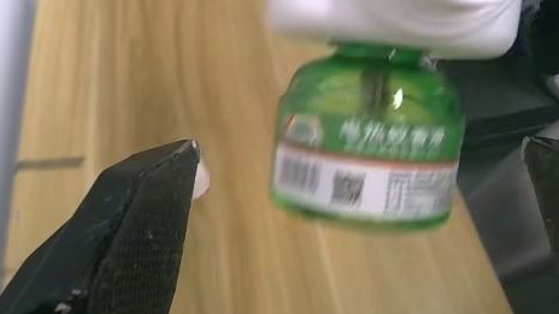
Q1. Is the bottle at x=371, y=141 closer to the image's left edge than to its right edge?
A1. No

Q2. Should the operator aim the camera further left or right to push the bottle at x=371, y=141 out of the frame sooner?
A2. Left

